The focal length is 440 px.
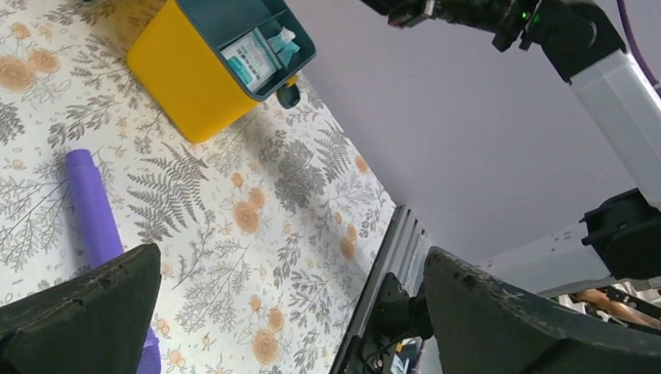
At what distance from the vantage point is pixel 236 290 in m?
0.536

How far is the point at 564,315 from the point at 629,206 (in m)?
0.515

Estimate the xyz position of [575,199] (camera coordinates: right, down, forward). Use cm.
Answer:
(46.2, 2.4, 87.0)

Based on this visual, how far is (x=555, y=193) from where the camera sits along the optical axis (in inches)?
34.48

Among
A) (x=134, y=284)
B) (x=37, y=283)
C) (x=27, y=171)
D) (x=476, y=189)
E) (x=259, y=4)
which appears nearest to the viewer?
(x=134, y=284)

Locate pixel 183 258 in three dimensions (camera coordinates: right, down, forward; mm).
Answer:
(-170, 83, 495)

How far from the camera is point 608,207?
0.540 m

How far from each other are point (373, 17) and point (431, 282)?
746mm

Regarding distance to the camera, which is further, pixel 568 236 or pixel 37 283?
pixel 568 236

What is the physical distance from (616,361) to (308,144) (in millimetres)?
738

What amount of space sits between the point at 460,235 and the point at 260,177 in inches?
20.81

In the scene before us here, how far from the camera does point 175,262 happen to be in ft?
1.588

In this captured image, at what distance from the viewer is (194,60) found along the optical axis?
0.494 metres

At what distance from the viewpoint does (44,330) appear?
0.076m

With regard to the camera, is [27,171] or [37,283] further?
[27,171]

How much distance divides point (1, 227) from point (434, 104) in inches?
28.19

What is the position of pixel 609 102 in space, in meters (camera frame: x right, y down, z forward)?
(0.276, -0.083, 0.462)

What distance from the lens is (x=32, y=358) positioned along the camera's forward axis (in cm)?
7.3

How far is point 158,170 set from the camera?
0.514 meters

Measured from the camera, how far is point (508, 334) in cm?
9.0

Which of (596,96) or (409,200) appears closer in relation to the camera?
(596,96)

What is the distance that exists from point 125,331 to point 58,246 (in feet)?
1.127

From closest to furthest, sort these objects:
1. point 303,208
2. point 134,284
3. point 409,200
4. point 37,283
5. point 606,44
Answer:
point 134,284 < point 37,283 < point 606,44 < point 303,208 < point 409,200
